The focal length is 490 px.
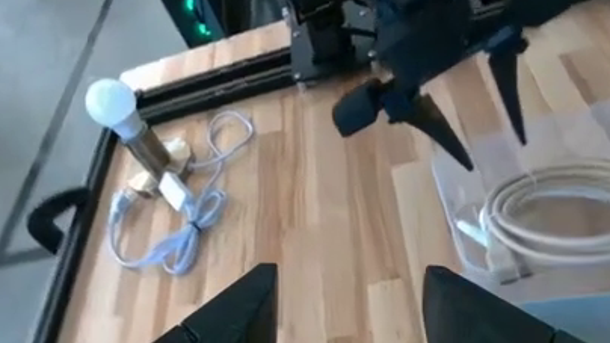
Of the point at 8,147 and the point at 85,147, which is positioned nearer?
the point at 85,147

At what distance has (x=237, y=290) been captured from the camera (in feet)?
0.295

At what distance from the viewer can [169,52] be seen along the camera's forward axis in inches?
114.71

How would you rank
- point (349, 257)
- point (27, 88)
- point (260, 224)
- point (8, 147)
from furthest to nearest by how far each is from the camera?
1. point (27, 88)
2. point (8, 147)
3. point (260, 224)
4. point (349, 257)

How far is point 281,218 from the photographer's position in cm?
57.2

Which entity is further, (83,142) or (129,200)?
(83,142)

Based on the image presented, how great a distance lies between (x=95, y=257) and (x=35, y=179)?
215.8cm

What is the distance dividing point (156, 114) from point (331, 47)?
0.966ft

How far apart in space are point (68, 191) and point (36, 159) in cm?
223.0

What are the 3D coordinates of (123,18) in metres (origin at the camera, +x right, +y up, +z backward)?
(-1.248, 1.039, -3.442)

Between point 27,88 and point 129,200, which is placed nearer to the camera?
point 129,200

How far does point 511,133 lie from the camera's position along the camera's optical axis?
55.0 centimetres

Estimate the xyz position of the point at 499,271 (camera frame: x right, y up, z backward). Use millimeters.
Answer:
(151, -78, -375)

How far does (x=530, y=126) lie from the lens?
547 mm

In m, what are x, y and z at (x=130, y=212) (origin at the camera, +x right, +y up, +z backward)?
(-0.236, -0.056, -0.661)

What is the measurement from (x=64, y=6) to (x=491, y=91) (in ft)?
13.480

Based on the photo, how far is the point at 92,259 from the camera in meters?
0.624

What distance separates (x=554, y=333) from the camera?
0.071 m

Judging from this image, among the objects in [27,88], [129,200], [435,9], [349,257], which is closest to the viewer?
[435,9]

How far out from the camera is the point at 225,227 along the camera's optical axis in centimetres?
59.0

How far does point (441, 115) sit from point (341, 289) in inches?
7.81

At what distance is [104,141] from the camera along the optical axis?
0.777 metres

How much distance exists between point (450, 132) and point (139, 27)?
10.619 ft
